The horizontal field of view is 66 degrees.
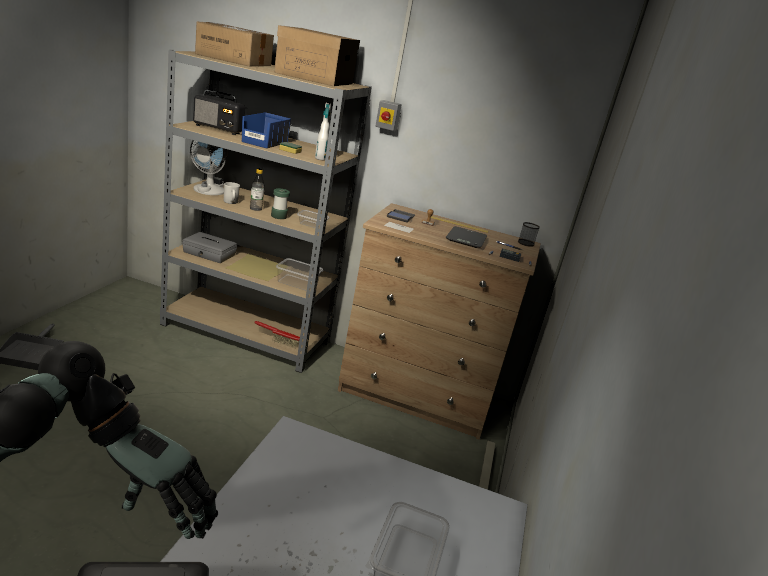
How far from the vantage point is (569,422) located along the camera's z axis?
1.261m

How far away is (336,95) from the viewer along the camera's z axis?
8.674ft

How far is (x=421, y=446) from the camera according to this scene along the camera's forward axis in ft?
9.366

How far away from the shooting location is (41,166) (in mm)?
2987

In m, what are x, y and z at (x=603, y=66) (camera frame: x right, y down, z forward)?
(0.981, -0.990, 2.646)

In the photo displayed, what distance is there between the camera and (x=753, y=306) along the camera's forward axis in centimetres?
49.1

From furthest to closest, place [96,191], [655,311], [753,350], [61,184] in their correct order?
[96,191]
[61,184]
[655,311]
[753,350]

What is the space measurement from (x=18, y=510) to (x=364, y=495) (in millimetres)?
1451

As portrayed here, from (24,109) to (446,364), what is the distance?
2.344 m

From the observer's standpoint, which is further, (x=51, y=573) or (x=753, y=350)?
(x=51, y=573)

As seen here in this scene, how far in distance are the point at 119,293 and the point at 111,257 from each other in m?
0.235

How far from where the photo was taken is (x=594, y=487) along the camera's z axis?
0.859m

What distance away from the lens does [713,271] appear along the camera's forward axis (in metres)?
0.619

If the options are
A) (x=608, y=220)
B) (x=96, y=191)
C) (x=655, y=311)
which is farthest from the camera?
(x=96, y=191)

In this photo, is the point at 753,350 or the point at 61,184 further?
the point at 61,184

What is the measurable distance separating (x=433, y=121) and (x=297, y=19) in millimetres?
860

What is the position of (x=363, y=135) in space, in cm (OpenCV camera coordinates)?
(-10.7, -79.3, 307.7)

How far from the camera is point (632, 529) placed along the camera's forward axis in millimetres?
630

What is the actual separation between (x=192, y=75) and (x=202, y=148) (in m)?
0.494

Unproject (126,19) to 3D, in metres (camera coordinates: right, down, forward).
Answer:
(-1.412, -1.472, 3.247)

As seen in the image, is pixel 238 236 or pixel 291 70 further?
pixel 238 236

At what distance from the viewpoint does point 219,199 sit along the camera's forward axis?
3.149 meters

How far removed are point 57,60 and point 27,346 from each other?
1428 mm
